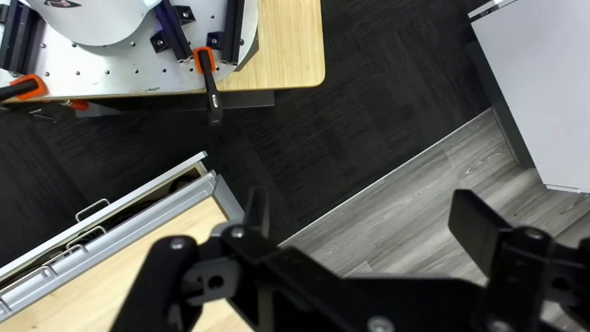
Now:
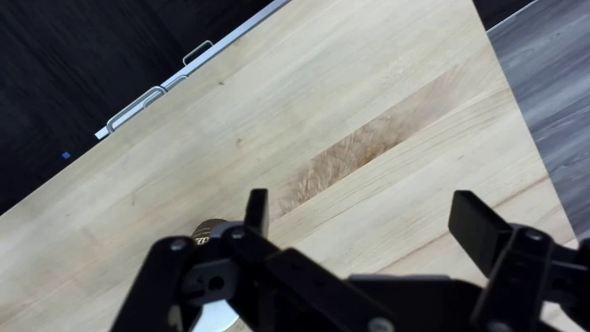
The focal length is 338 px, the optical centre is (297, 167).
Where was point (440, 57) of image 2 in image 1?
hidden
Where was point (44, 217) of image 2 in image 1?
out of view
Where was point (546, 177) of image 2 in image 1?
out of view
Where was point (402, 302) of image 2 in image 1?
on the gripper
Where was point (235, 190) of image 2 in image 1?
out of view
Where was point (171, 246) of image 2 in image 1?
on the gripper
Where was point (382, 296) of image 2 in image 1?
on the gripper
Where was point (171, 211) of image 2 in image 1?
out of view
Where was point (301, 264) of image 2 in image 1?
on the gripper
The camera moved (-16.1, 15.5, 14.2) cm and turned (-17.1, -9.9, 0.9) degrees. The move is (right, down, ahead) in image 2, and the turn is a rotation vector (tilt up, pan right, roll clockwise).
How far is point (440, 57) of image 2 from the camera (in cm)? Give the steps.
Same point in image 1: hidden, so can't triangulate
Depth ~ 36.6 cm
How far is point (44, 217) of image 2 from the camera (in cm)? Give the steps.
Same point in image 1: out of view, so can't triangulate
Depth ~ 40.6 cm
